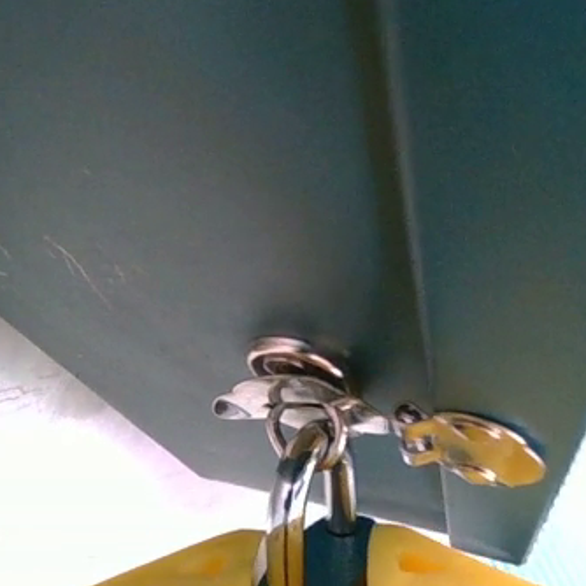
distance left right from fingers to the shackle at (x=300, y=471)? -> 0.001 meters left
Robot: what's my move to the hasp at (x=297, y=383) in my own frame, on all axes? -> 0.002 meters left, 0.027 meters up, 0.004 meters forward
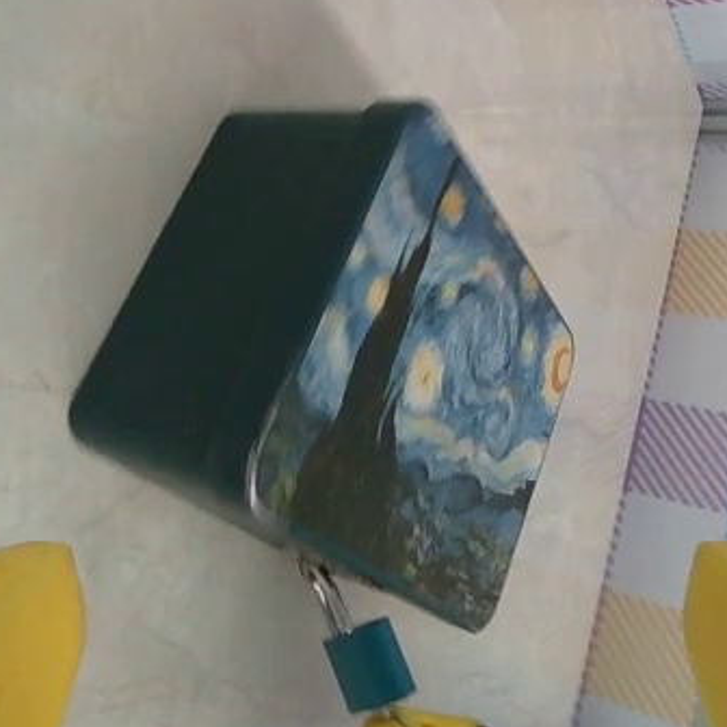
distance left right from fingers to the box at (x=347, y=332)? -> 0.008 meters left
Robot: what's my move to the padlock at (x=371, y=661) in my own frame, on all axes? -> 0.002 meters left, 0.158 meters down, 0.118 meters forward
